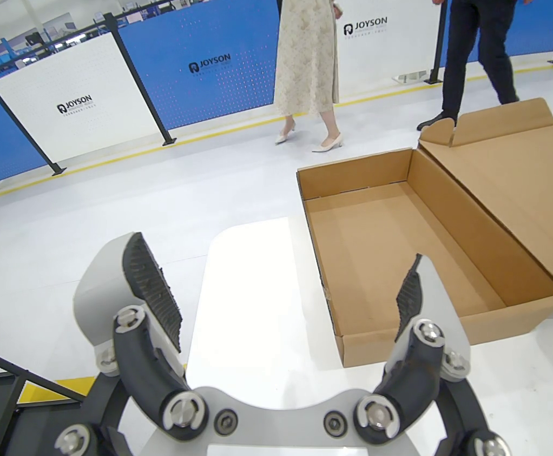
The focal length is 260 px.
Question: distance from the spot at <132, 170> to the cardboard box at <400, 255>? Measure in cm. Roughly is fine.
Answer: approx. 263 centimeters

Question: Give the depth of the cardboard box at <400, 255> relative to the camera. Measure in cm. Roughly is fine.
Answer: approx. 37 centimeters

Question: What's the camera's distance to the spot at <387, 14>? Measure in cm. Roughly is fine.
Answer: approx. 229 centimeters

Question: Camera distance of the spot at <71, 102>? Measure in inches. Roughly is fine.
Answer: approx. 95 inches

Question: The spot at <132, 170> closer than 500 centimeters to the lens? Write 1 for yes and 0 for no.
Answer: 1

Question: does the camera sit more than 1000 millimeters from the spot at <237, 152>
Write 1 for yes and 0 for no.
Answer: 1

